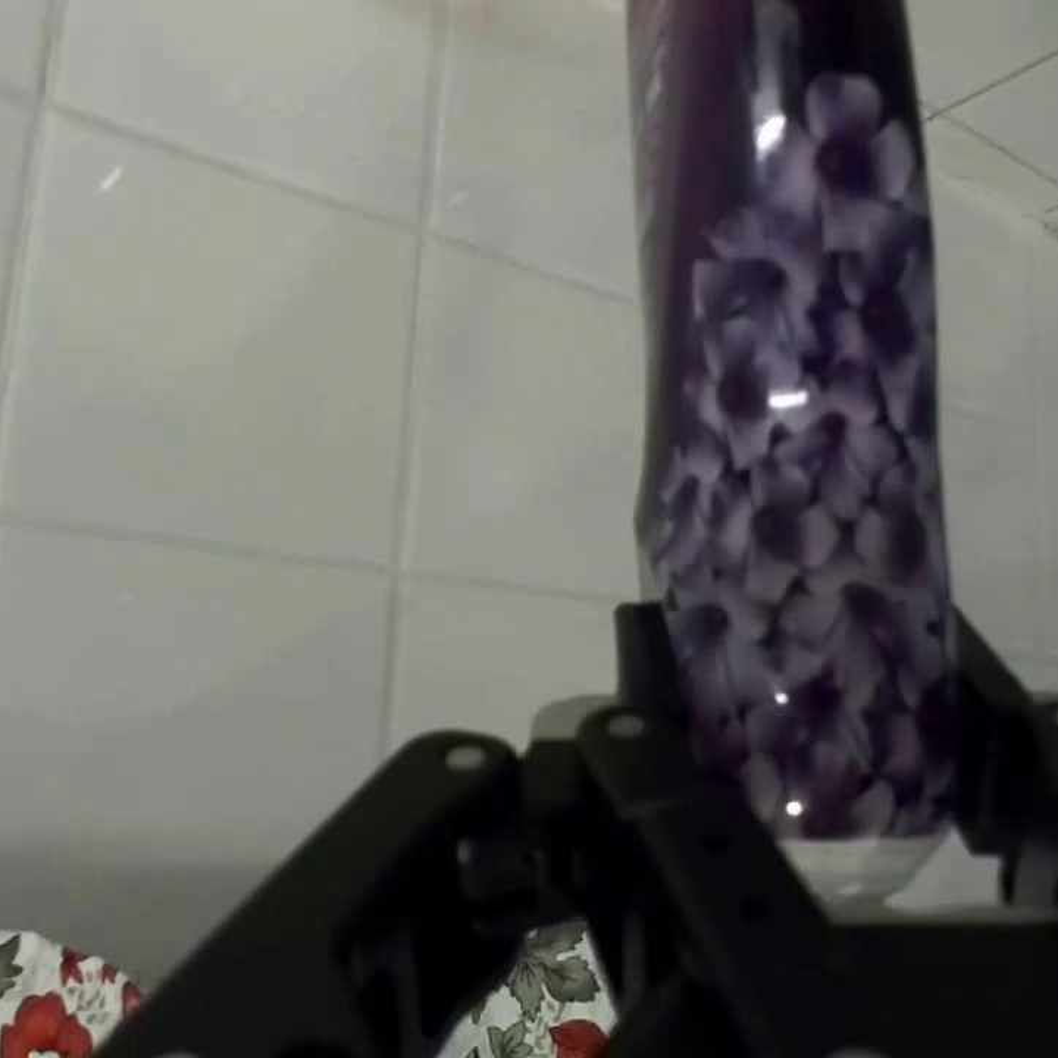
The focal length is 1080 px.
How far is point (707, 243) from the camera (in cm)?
14.8
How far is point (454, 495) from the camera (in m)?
0.34
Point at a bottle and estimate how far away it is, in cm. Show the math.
Position in the image: (792, 531)
Endpoints: (647, 455), (936, 438)
Size in the image = sqrt((936 - 647)^2 + (455 - 438)^2) = 289 px
True size ≈ 3.9 cm
Depth = focal length * true size / size in the image = 1080 * 3.9 / 289 = 14.6 cm
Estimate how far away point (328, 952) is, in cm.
9.0
